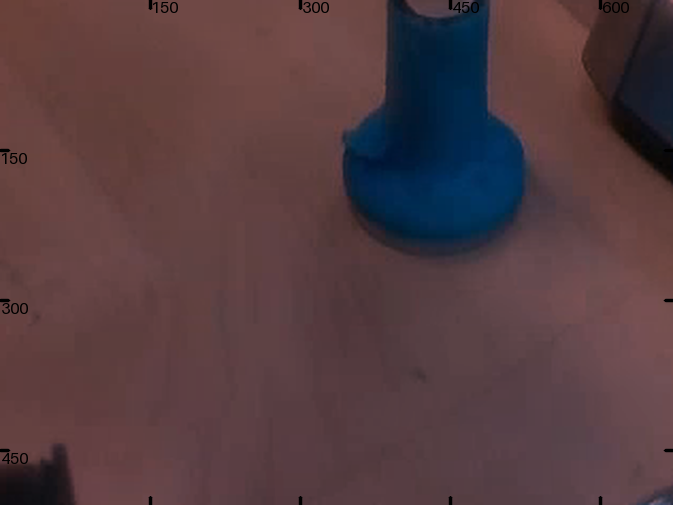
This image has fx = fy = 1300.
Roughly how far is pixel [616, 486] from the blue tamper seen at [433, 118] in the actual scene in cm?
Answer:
10.3 centimetres
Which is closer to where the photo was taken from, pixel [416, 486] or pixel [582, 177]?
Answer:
Pixel [416, 486]
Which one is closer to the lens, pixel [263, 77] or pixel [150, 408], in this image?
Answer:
Pixel [150, 408]
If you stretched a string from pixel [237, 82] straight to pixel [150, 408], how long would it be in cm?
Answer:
11.8 centimetres
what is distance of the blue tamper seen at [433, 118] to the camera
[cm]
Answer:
33.2 centimetres
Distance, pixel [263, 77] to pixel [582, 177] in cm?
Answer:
10.3 centimetres
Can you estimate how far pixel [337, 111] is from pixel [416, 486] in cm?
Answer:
12.9 centimetres
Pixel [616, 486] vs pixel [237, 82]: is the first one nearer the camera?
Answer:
Yes
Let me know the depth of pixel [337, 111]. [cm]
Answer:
39.1 centimetres
